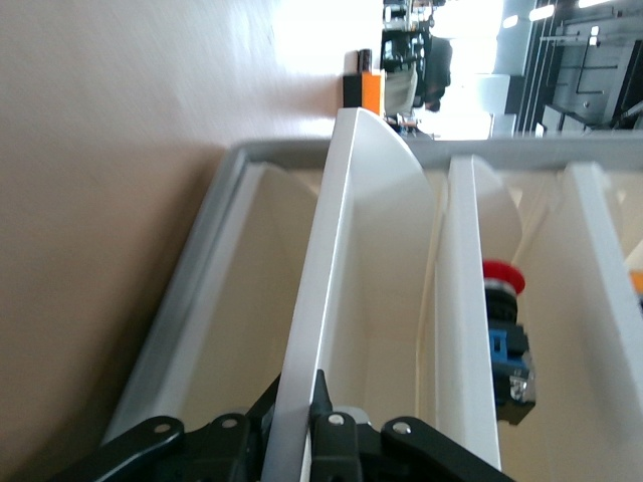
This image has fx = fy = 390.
Q1. Estimate how far from the lens the red-capped button is. Answer 'None' if you can't see it.
A1. 21.1 cm

